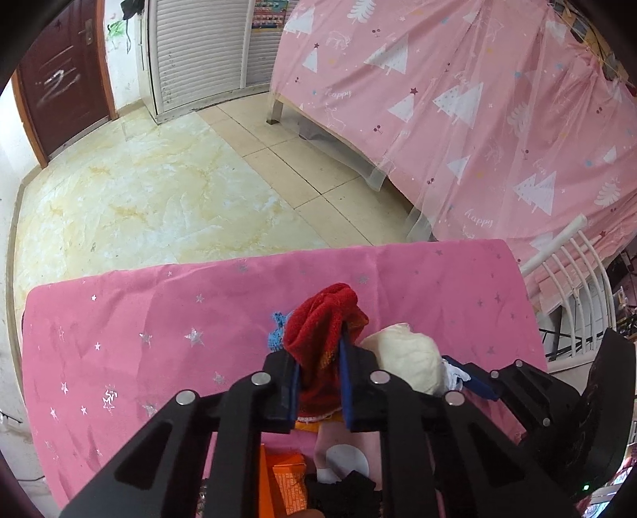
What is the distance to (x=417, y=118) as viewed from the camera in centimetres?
86.0

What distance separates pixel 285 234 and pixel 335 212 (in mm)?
299

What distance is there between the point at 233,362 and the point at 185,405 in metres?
0.082

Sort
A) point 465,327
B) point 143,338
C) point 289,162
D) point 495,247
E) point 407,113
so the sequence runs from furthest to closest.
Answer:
point 289,162 > point 407,113 > point 495,247 > point 465,327 > point 143,338

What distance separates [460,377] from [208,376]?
0.174 meters

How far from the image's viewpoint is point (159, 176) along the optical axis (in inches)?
43.13

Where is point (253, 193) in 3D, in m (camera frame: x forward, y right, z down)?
(1.169, -0.341, -0.398)

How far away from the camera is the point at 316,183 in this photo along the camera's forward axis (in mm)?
1293

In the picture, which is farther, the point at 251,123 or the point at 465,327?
the point at 251,123

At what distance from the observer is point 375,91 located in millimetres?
899

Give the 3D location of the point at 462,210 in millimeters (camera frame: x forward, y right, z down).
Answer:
(912, 620, -264)

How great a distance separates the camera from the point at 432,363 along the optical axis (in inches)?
4.83

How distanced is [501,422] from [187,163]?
159.2 cm

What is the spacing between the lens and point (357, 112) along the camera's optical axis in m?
1.014

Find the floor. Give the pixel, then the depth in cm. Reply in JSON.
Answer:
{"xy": [167, 191], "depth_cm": 106.4}

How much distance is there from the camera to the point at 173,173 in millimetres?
1123

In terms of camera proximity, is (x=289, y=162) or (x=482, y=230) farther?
(x=289, y=162)

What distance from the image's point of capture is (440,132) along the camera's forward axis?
0.826 m
